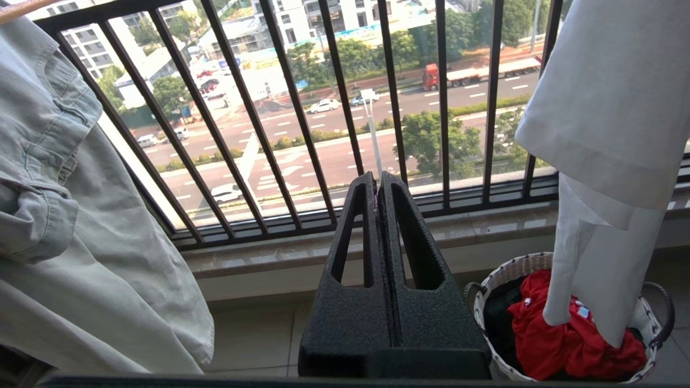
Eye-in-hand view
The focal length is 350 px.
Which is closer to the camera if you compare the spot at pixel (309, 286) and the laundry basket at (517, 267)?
The laundry basket at (517, 267)
